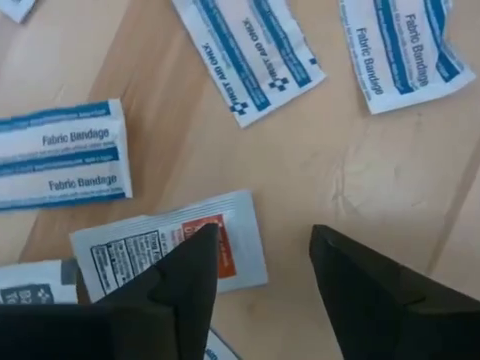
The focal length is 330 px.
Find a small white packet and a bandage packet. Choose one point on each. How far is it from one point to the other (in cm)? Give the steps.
Small white packet: at (40, 283), depth ≈ 11.5 cm
Bandage packet: at (247, 35), depth ≈ 11.0 cm
Difference in the image plane ≈ 11.3 cm
Depth difference = 11.5 - 11.0 = 0.5 cm
Distance = √(difference in the image plane² + depth difference²) = √(11.3² + 0.5²) = 11.3 cm
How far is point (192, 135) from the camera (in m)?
0.111
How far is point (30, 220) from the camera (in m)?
0.115
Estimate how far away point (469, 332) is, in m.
0.044
